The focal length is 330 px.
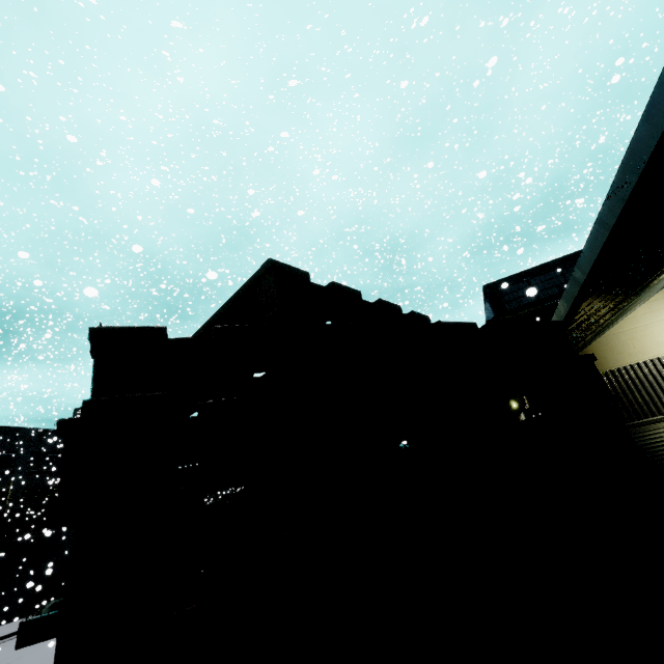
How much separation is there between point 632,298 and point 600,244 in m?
5.60

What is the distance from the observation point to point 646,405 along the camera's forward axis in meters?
9.18

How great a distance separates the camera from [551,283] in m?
14.1

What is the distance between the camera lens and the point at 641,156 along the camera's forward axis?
241cm

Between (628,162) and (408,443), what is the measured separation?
18951mm

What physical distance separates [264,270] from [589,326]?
7.97m

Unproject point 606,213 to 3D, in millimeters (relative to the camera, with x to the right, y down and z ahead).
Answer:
(2518, -1090, 3047)

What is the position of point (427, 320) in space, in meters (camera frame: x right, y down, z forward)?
(0.52, -0.06, 1.80)

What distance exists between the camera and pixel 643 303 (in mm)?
9938

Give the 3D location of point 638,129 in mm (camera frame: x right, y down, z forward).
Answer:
(2139, -1415, 2316)

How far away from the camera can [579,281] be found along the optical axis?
4.11 metres

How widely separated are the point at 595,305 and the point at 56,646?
6734mm

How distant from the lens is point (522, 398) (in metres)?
12.6

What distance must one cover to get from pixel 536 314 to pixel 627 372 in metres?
2.84

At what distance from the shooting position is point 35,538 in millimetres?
24516

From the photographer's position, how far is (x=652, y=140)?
2281 millimetres

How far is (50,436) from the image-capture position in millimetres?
34406
